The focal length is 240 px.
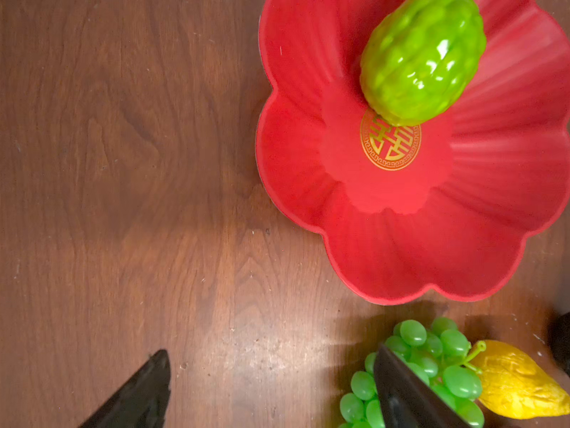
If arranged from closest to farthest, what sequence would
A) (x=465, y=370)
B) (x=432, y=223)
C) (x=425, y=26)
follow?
(x=425, y=26) → (x=465, y=370) → (x=432, y=223)

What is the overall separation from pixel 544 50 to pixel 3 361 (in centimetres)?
44.7

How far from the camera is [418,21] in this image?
15.0 centimetres

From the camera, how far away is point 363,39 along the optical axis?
0.198 meters

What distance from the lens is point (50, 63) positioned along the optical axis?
158 millimetres

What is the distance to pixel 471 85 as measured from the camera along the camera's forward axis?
0.733ft

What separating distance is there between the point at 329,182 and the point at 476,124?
150 millimetres

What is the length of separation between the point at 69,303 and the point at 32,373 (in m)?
0.051

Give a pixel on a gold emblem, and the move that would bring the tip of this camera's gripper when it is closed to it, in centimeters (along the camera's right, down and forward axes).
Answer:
(390, 143), offset (9.6, -11.0, 12.0)

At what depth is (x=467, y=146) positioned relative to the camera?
0.226 meters

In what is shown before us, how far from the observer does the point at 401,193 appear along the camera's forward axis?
21.7 centimetres

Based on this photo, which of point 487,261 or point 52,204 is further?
point 487,261

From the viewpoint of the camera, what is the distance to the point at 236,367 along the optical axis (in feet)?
0.612

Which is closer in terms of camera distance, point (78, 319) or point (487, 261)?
point (78, 319)

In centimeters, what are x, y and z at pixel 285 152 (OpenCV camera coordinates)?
(0.0, -3.9, 16.4)

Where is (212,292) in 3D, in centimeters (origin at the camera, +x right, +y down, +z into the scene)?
(-5.6, 5.7, 18.2)

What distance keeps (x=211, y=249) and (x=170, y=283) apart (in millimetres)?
38

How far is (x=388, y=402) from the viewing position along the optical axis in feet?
0.269
